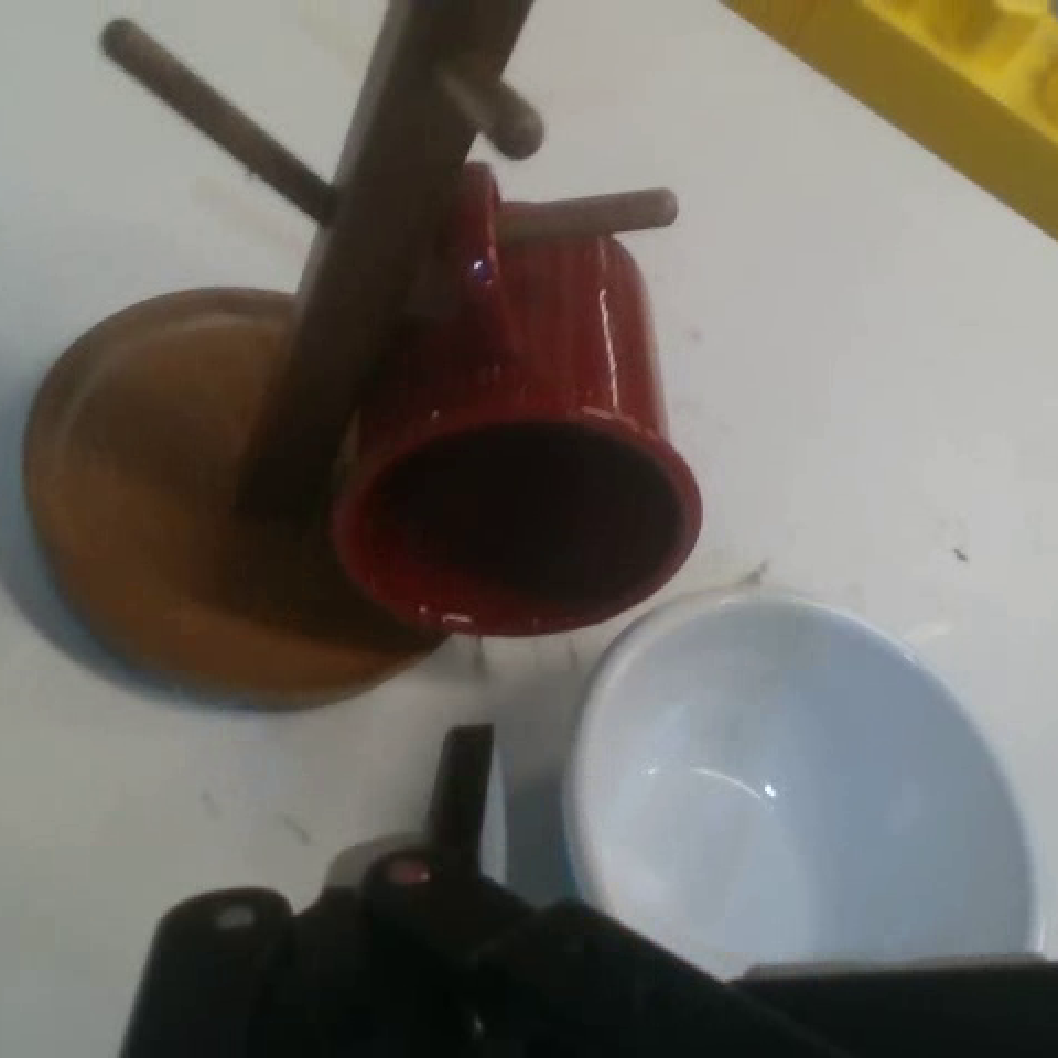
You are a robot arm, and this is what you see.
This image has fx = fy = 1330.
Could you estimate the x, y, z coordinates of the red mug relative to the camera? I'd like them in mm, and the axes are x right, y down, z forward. -11, -8, 413
